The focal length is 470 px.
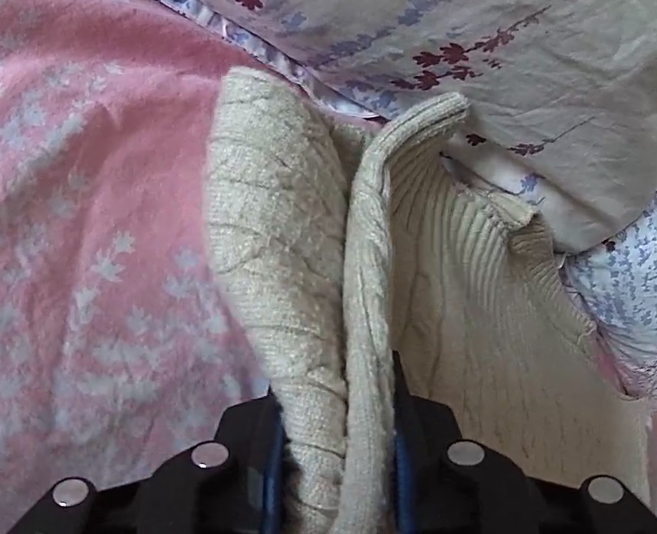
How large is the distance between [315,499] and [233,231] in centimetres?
6.1

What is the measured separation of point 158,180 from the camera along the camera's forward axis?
127 millimetres

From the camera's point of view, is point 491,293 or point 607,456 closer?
point 491,293

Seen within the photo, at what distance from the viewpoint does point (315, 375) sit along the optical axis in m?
0.097

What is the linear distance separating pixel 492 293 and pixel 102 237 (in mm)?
166

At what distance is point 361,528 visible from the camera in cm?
8.0

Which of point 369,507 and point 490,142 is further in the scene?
point 490,142

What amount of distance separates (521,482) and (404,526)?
22mm

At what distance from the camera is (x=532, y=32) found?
0.398 feet

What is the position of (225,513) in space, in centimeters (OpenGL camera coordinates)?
(-1.8, -4.3, -7.1)

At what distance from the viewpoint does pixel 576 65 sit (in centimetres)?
13.0

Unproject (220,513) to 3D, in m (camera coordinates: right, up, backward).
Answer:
(-0.019, -0.043, -0.071)

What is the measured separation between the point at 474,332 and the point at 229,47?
14.7cm

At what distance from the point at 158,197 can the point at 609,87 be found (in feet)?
0.514

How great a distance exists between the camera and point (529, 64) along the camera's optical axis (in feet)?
0.440

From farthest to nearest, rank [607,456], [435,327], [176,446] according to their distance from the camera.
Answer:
[607,456], [435,327], [176,446]

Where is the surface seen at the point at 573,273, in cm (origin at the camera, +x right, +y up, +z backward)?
(18.8, -0.6, -32.1)

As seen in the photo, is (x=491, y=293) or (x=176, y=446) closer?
(x=176, y=446)

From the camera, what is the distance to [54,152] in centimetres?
10.4

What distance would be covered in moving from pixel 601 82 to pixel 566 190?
0.073 meters

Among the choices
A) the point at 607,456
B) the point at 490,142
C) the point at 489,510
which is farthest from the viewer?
the point at 607,456

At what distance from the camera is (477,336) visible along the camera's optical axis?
182mm

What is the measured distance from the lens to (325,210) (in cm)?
12.0
